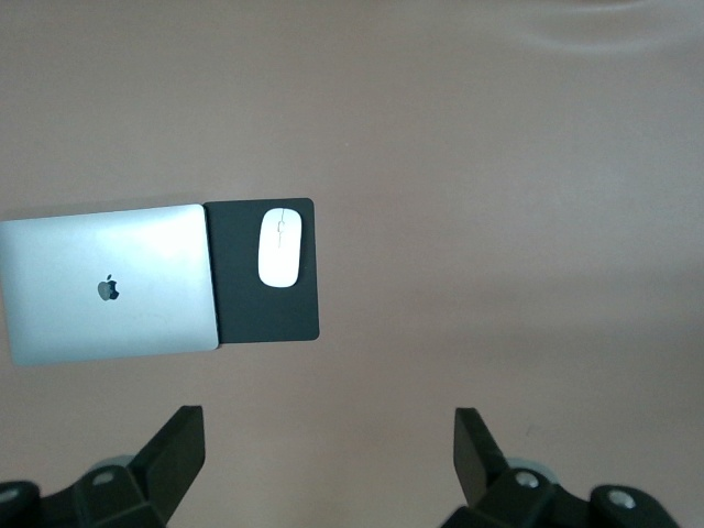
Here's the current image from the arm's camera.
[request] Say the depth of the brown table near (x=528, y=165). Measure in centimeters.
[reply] The brown table near (x=528, y=165) sits about 62.2 centimeters away.
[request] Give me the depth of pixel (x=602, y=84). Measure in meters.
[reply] Roughly 0.618 meters.
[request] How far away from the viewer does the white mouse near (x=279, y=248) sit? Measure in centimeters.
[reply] 61.2 centimeters, roughly.
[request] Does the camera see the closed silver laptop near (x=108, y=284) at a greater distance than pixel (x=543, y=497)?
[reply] yes
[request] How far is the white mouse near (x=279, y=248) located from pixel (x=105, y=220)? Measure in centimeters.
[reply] Close to 25.3 centimeters.
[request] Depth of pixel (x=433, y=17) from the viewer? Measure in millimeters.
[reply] 607 millimeters, roughly.
